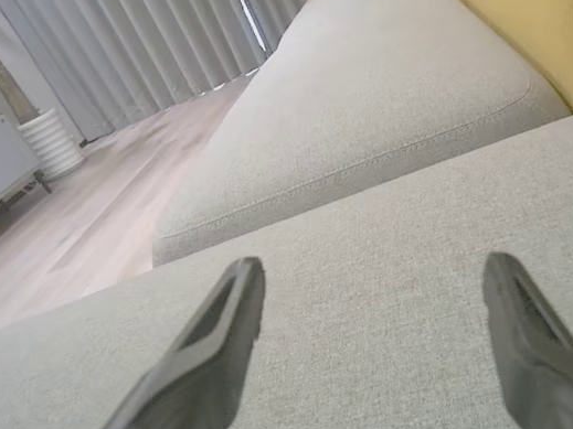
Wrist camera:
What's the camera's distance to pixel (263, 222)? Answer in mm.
about 672 millimeters
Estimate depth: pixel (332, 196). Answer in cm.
about 64.3 centimeters
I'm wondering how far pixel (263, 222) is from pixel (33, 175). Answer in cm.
about 292.6 centimeters
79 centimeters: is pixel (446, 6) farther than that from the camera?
yes
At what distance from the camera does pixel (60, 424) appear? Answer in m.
about 0.349 meters
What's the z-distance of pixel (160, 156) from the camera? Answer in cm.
about 281.7 centimeters
